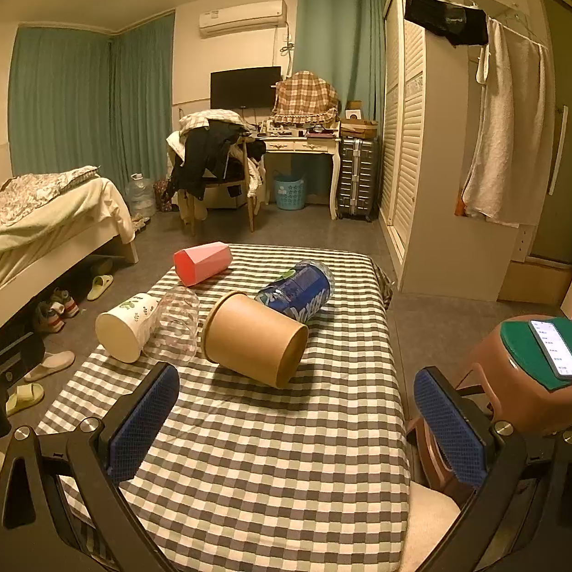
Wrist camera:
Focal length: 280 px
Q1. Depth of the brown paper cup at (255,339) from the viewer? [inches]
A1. 10.1

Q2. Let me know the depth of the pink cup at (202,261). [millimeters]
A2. 445

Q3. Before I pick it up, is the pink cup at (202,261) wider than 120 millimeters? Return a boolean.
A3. False

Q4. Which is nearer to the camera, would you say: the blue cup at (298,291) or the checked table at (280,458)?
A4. checked table

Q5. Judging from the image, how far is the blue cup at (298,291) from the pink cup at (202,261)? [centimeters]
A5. 19.2

